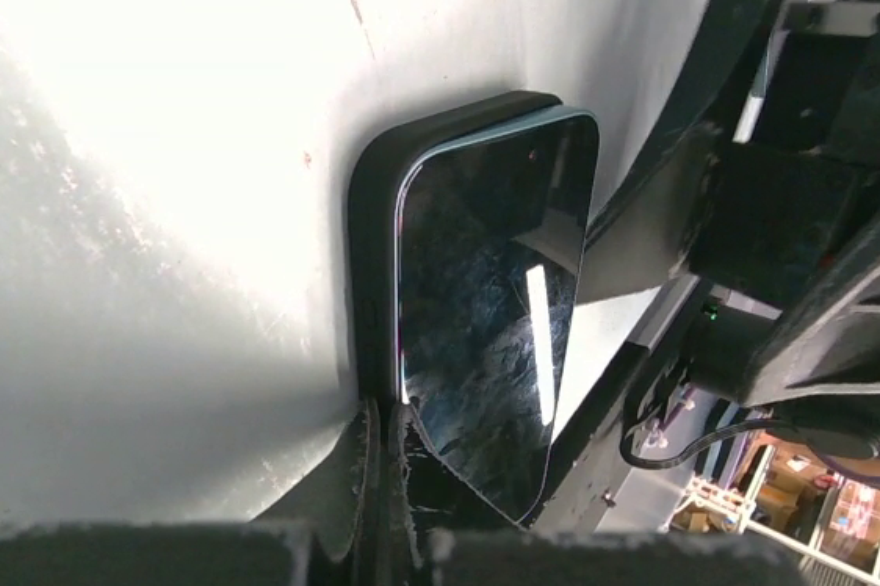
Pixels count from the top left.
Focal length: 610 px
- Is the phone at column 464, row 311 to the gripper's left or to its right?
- Right.
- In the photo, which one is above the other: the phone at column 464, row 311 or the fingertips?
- The phone at column 464, row 311.
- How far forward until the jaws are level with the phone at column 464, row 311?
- 1.9 centimeters.
